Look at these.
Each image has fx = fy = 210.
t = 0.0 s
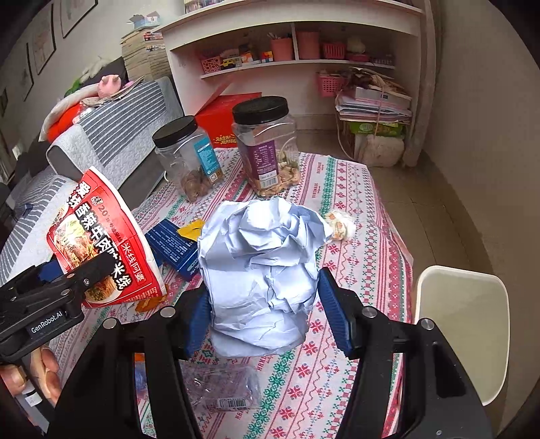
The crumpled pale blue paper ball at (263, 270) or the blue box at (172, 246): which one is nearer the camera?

crumpled pale blue paper ball

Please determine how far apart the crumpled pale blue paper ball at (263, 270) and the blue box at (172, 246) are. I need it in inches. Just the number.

9.4

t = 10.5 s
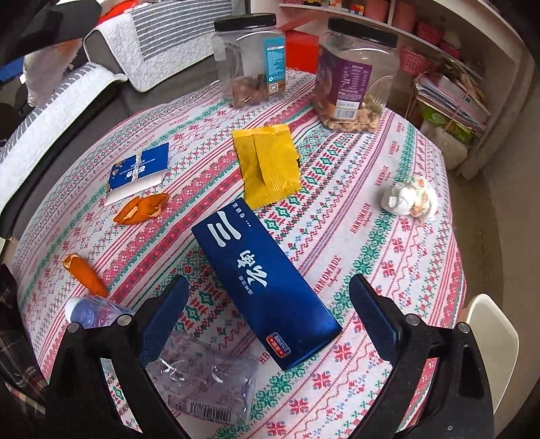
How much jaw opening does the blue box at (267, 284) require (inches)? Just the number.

1.6

